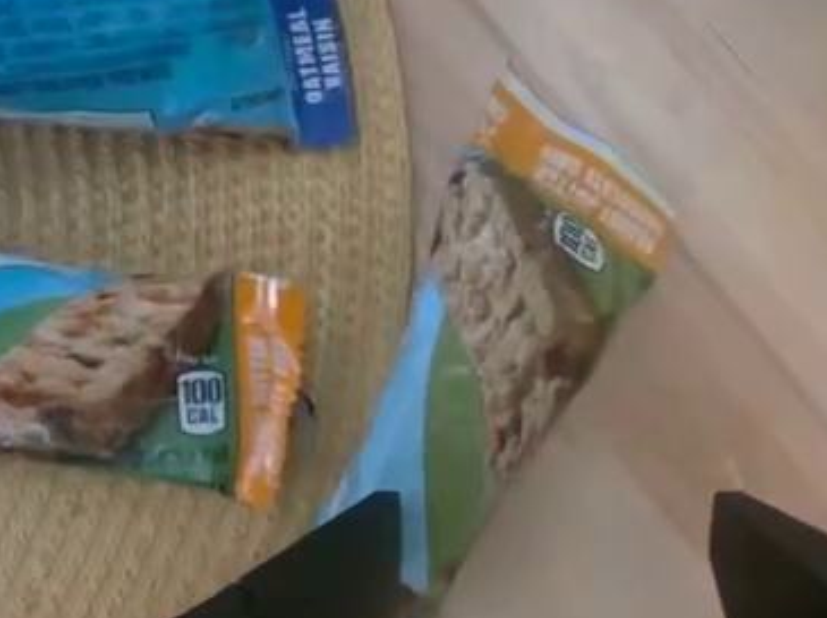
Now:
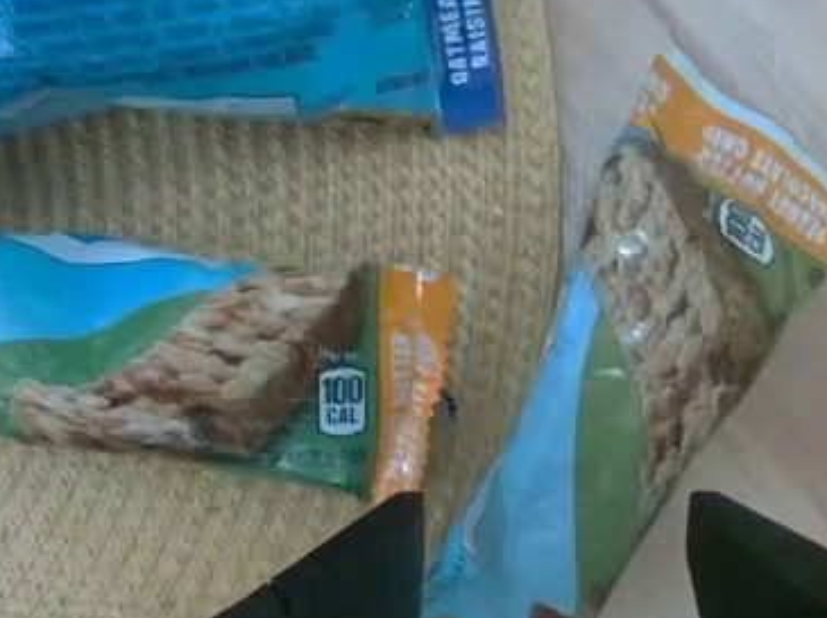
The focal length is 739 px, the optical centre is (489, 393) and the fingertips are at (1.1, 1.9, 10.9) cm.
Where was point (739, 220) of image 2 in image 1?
[573, 231]
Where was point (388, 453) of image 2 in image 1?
[250, 451]
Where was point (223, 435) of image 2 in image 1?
[82, 437]
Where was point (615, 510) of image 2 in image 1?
[462, 494]
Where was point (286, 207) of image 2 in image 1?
[148, 215]
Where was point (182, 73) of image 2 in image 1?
[32, 87]
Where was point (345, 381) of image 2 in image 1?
[204, 383]
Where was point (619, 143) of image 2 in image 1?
[464, 160]
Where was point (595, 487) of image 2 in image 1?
[444, 474]
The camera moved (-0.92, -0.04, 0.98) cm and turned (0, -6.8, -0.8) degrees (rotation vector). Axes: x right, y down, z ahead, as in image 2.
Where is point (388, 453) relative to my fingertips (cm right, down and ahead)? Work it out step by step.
In image 1: (250, 451)
Lens distortion: small
With the camera's turn undone = (250, 451) rotated by (0, 6.8, 0.8) degrees = (343, 447)
Parallax in x = 343 − 388 = -45 px
Pixels from centre = 343 − 489 = -146 px
Depth = (focal length × move right − pixels from centre × move ahead) ÷ parallax = (739 × (-0.92) − (-146) × 0.98) ÷ (-45) = (-679.88 − (-143.08)) ÷ (-45) = -536.8 ÷ (-45) = 11.9 cm
Right of the camera = (x − centre x) × depth ÷ focal length = (388 − 489) × 11.9 ÷ 739 = -1.6 cm
Down from the camera = (y − centre y) × depth ÷ focal length = (453 − 393) × 11.9 ÷ 739 = 1.0 cm
Offset = (right, down, depth) − fingertips = (-1.6, 1.0, 11.9) − (1.1, 1.9, 10.9) = (-2.7, -0.9, 1.0) cm
Between the fingers? maybe
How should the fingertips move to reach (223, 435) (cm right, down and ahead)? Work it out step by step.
In image 1: (82, 437)
Lens distortion: small
With the camera's turn undone = (82, 437) rotated by (0, 6.8, 0.8) degrees = (189, 430)
Parallax in x = 189 − 223 = -34 px
Pixels from centre = 189 − 489 = -300 px
Depth = (focal length × move right − pixels from centre × move ahead) ÷ parallax = (739 × (-0.92) − (-300) × 0.98) ÷ (-34) = (-679.88 − (-294)) ÷ (-34) = -385.88 ÷ (-34) = 11.3 cm
Right of the camera = (x − centre x) × depth ÷ focal length = (223 − 489) × 11.3 ÷ 739 = -4.1 cm
Down from the camera = (y − centre y) × depth ÷ focal length = (435 − 393) × 11.3 ÷ 739 = 0.6 cm
Offset = (right, down, depth) − fingertips = (-4.1, 0.6, 11.3) − (1.1, 1.9, 10.9) = (-5.2, -1.3, 0.4) cm
Between the fingers? no
